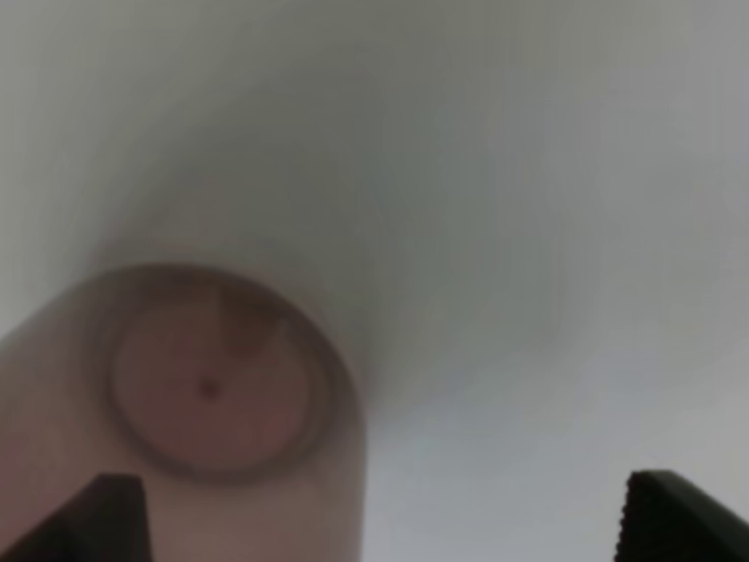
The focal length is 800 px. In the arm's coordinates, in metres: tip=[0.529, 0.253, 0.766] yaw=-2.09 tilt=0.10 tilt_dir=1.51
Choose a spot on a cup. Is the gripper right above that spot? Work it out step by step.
Cup: at (215, 387)
Where the gripper would land: (392, 383)
Gap right in the image ≈ -0.034 m
Gap up in the image ≈ 0.000 m
Image right, in the arm's axes = (cos(yaw), sin(yaw)) = (cos(-2.09), sin(-2.09)) = (-0.496, -0.868)
Image up, in the arm's axes = (-sin(yaw), cos(yaw)) = (0.868, -0.496)
Move = gap right × image right + gap up × image up = -0.034 × (-0.496, -0.868) + 0.000 × (0.868, -0.496) = (0.017, 0.030) m
Target = tip + move = (0.529, 0.253) + (0.017, 0.030) = (0.546, 0.283) m
Distance to move = √(0.017² + 0.030²) = 0.034 m
Lined up (within 0.02 m)? 0.034 ≥ 0.02, so no
